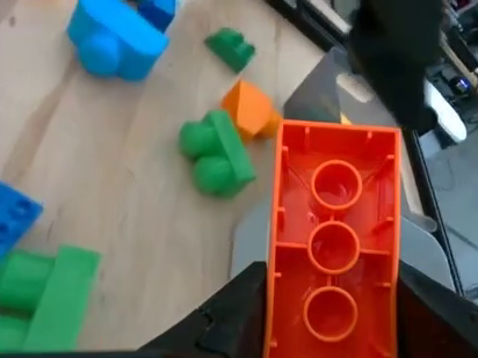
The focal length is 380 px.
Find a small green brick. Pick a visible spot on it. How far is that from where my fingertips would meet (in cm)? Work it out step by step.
Where the fingertips would meet: at (321, 275), depth ~ 10.9 cm
Small green brick: at (227, 44), depth ~ 38.1 cm
Ahead = object depth - fingertip depth = 38.1 - 10.9 = 27.2 cm
Right of the fingertips ~ -6.9 cm
Down from the fingertips ~ -18.8 cm
Distance = sqrt(ahead**2 + right**2 + down**2) = sqrt(27.2**2 + (-6.9)**2 + (-18.8)**2) = 33.8 cm
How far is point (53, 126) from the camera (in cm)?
23.4
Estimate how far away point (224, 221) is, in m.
0.29
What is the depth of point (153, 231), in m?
0.25
